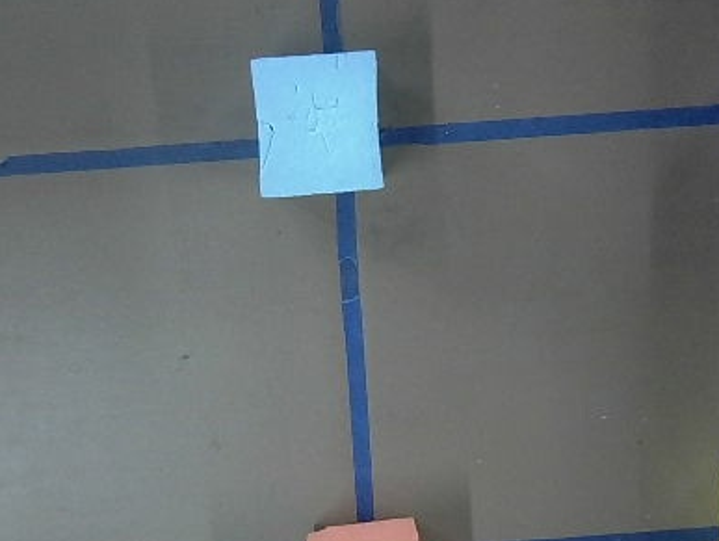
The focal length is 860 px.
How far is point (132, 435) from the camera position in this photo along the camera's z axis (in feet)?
1.573

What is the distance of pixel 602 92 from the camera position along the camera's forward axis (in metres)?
0.456

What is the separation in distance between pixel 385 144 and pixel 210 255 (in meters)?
0.110

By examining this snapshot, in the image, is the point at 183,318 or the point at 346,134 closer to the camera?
the point at 346,134

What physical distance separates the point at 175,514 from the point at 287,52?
262 mm

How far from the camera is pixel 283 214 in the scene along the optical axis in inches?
18.21

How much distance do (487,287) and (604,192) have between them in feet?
0.260

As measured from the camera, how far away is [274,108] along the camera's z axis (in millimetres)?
396

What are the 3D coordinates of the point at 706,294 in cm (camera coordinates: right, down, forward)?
(19.0, 1.3, 47.4)

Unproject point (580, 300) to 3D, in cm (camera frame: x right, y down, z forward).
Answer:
(12.1, 1.6, 47.3)

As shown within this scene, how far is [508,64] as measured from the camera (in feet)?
1.486

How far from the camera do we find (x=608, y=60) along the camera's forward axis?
1.488ft

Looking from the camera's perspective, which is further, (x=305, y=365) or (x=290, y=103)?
(x=305, y=365)

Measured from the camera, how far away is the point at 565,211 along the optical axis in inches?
18.32

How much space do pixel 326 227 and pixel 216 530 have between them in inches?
7.33

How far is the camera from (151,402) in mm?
477

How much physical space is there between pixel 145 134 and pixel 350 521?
242 millimetres

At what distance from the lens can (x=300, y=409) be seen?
0.479m

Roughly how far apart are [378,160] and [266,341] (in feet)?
0.422

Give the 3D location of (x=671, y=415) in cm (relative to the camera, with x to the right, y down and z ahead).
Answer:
(17.7, 8.2, 48.5)

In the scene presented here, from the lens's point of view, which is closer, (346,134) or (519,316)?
(346,134)
